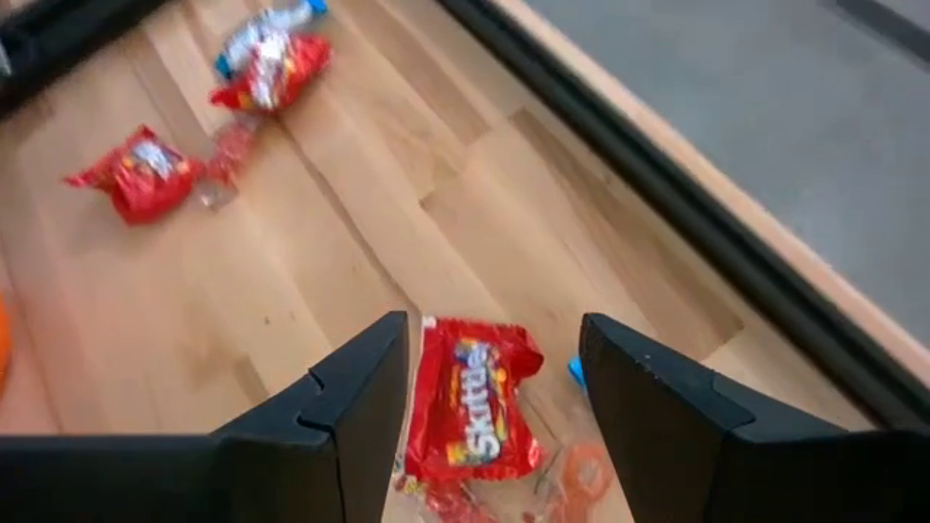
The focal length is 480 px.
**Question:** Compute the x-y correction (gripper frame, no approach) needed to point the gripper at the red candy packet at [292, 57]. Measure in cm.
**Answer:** left by 12.2 cm; up by 7.0 cm

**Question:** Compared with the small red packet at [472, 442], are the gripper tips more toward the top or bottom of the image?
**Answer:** top

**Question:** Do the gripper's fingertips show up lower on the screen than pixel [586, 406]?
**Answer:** no

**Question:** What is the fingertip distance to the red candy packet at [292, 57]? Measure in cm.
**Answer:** about 27.6 cm

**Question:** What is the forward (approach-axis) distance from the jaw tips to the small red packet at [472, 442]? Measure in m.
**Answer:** about 0.077 m

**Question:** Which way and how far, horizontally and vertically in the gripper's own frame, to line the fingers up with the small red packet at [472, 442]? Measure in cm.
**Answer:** left by 0.6 cm; down by 9.9 cm

